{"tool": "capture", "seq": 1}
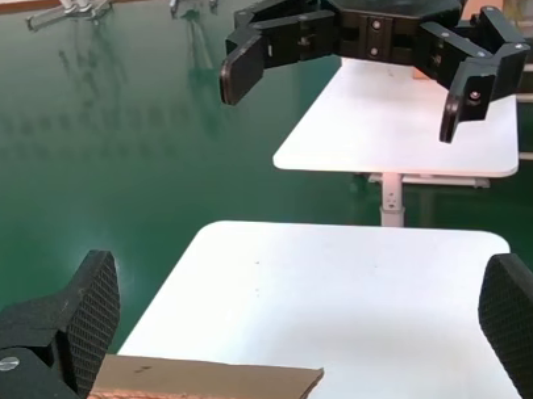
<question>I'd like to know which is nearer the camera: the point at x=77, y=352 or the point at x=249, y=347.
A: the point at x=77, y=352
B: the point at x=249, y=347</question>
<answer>A</answer>
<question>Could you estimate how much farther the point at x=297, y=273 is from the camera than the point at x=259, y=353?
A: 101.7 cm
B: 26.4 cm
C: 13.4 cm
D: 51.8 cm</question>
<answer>C</answer>
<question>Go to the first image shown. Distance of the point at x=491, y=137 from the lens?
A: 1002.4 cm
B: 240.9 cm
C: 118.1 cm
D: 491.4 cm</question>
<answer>C</answer>
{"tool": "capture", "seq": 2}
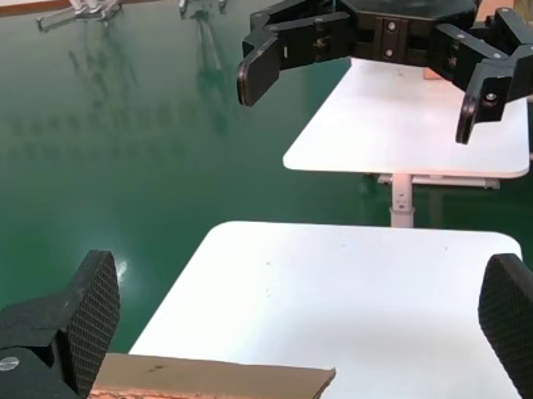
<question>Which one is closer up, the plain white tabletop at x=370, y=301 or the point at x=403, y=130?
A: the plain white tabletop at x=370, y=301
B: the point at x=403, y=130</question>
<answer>A</answer>
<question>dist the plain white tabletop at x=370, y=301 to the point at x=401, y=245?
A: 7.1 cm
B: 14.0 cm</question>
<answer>B</answer>
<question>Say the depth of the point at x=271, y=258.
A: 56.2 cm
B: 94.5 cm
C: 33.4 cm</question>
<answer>B</answer>
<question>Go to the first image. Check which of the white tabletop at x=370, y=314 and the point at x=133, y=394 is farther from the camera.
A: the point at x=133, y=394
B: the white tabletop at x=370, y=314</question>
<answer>B</answer>
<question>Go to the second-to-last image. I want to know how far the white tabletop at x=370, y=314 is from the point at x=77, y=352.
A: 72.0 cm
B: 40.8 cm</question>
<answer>A</answer>
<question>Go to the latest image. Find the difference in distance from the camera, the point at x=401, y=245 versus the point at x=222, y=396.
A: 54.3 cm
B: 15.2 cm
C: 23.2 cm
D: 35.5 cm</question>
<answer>A</answer>
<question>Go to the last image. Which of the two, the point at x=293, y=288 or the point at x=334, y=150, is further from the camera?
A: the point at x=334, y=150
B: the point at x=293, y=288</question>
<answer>A</answer>
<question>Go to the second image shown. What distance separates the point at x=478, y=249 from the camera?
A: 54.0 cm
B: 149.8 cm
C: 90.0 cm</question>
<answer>C</answer>
